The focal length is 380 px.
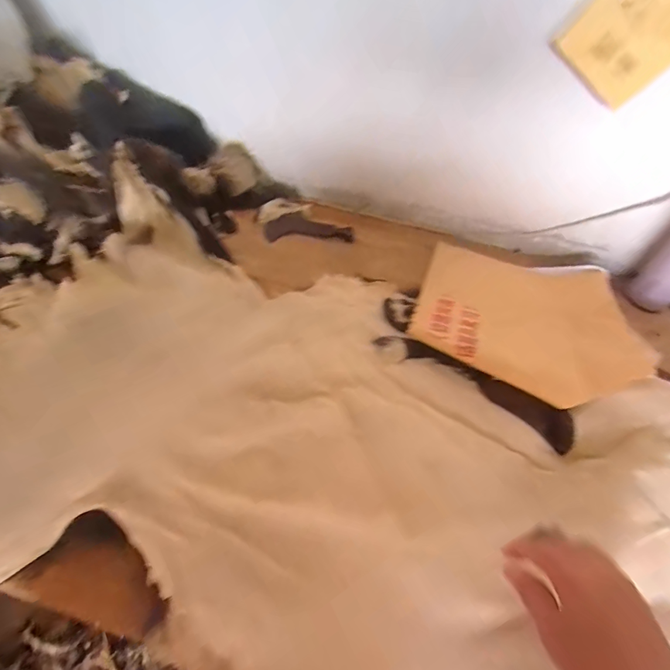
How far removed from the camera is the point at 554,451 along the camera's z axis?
0.432 m

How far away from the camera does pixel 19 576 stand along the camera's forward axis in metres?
0.320

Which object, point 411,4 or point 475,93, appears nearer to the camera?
point 411,4

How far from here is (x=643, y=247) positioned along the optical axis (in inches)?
25.90

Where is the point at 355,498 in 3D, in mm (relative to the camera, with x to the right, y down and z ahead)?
(21, 164, 378)

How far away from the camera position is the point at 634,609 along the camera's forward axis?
22.2 cm

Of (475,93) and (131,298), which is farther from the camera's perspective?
(475,93)

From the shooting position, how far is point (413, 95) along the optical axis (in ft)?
2.080

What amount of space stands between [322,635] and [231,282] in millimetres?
435

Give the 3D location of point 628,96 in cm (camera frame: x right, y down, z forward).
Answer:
(38.6, -31.4, 49.6)

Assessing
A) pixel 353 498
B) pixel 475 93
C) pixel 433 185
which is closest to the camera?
pixel 353 498

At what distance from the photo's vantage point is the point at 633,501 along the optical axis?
1.232 ft

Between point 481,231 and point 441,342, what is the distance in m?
0.375

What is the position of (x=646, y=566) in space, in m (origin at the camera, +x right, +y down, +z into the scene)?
(0.284, 0.210, 0.343)

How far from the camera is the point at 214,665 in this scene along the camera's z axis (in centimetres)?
28.7

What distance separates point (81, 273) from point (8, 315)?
102 millimetres

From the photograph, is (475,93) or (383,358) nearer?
(383,358)

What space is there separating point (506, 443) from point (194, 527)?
0.342 metres

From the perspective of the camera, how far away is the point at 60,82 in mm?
682

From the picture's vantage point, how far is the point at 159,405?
0.421 meters

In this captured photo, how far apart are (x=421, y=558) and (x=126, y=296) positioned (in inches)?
18.92

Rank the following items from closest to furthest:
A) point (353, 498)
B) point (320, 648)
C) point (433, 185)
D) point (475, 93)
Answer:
point (320, 648) → point (353, 498) → point (475, 93) → point (433, 185)

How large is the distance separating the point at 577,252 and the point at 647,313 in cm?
15.6
